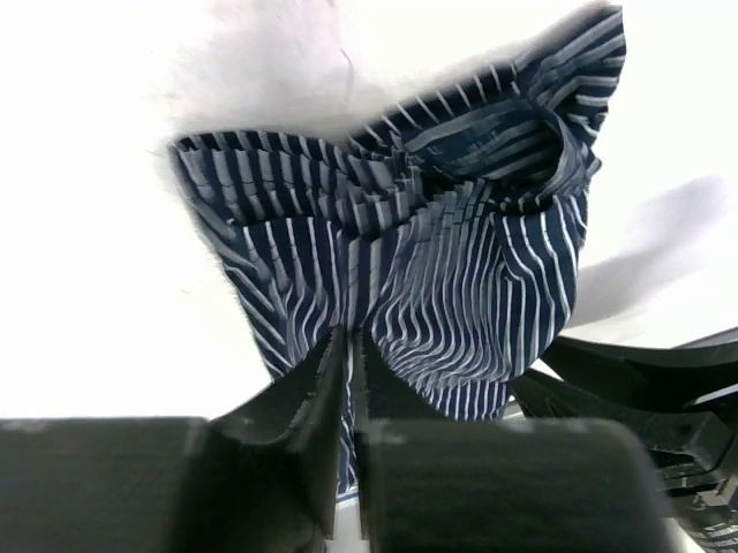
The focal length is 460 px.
extra camera distance the spot at (132, 45) compared to the spot at (257, 398)	26 millimetres
the spot at (369, 148) compared to the spot at (642, 388), nearer	the spot at (369, 148)
the spot at (260, 421) depth (from camera)	74 millimetres
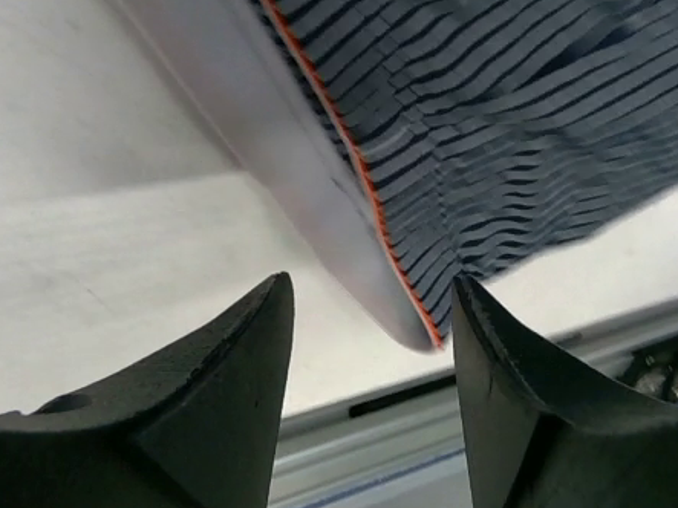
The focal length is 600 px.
the spot at (594, 218) compared to the spot at (559, 71), nearer	the spot at (559, 71)
the spot at (66, 369) depth (from camera)	205 millimetres
